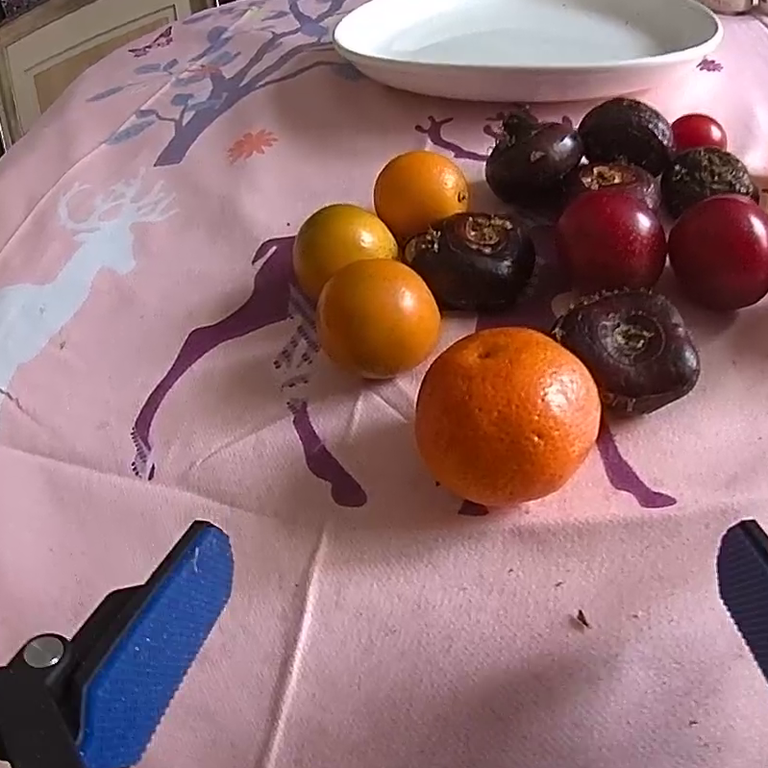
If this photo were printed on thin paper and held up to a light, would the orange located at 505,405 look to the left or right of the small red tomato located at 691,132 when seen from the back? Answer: right
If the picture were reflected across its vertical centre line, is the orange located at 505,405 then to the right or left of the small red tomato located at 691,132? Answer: right
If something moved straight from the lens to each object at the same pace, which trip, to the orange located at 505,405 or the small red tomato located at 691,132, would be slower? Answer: the small red tomato
